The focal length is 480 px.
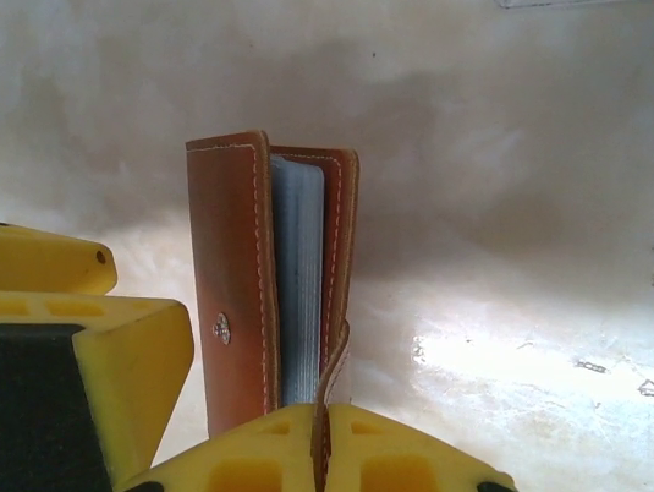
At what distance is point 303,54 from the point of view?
6.12 inches

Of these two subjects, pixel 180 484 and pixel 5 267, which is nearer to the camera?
pixel 180 484

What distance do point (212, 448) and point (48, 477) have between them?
0.090 feet

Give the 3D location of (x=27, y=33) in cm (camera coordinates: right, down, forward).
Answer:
(-12.7, -9.0, 20.0)

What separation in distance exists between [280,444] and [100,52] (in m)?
0.176

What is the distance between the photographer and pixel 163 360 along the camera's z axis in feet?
0.324

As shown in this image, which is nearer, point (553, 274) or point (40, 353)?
point (40, 353)

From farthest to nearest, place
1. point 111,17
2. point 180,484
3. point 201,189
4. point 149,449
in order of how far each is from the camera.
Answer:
1. point 111,17
2. point 201,189
3. point 149,449
4. point 180,484

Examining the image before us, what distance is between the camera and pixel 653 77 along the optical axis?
12.2 cm

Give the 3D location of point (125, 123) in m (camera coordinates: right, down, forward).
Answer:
(-0.080, -0.049, 0.188)

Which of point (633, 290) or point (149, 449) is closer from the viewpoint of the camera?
point (149, 449)

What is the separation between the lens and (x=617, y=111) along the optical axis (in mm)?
126

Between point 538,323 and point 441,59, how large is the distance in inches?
3.26

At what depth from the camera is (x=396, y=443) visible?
7.3cm

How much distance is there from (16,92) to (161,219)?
0.093 meters

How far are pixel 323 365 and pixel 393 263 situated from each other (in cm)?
5.2

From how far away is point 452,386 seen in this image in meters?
0.157

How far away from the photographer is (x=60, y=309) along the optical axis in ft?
0.290

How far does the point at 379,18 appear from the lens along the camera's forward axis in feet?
0.474

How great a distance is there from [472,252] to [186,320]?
86 millimetres

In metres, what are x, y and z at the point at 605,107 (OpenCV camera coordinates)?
(0.073, -0.037, 0.127)

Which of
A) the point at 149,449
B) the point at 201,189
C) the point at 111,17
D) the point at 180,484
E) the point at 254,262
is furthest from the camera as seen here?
the point at 111,17

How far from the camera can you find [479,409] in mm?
155
